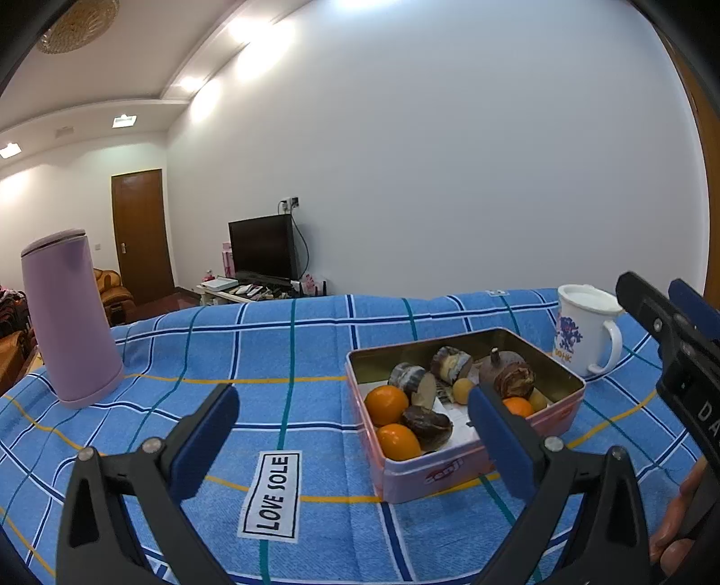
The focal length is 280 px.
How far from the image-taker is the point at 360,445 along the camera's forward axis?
216 mm

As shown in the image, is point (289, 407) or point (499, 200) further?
point (499, 200)

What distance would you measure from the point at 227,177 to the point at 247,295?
1.30m

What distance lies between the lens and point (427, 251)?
52.33 inches

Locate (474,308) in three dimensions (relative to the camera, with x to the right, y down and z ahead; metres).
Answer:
(0.172, 0.001, 0.363)

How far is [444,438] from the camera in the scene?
192 millimetres

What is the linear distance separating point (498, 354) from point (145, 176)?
16.088ft

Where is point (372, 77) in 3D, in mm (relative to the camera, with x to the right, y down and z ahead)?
(116, -1311, 1152)

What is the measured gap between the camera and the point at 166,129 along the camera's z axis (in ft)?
9.96

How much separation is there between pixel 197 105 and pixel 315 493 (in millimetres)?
3941

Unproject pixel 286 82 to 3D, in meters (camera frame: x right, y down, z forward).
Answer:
(-0.489, -1.682, 1.497)

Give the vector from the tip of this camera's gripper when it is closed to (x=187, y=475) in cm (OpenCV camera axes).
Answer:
(-4.9, 1.5, -7.1)

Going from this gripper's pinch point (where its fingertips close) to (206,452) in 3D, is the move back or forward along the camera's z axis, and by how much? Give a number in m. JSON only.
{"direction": "back", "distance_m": 0.058}

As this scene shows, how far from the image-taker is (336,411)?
25.8cm

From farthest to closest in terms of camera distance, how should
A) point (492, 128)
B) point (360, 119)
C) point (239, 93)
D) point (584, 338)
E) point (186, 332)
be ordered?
point (239, 93) → point (360, 119) → point (492, 128) → point (186, 332) → point (584, 338)

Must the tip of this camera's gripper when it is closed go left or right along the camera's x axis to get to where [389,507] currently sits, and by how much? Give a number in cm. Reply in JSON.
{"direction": "right", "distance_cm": 2.5}

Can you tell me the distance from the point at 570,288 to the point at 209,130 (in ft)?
10.86

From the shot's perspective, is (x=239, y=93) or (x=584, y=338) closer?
(x=584, y=338)

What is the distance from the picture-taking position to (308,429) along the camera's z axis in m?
0.23

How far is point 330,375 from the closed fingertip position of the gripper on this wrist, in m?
0.19

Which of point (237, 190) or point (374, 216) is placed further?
point (237, 190)

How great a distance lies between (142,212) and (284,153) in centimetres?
317.2

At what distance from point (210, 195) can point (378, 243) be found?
212.9cm

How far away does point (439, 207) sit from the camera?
1218mm

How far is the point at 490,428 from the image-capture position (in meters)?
0.08

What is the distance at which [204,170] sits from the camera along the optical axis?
2475 millimetres

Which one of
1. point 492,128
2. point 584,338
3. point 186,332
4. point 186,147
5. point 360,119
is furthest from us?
point 186,147
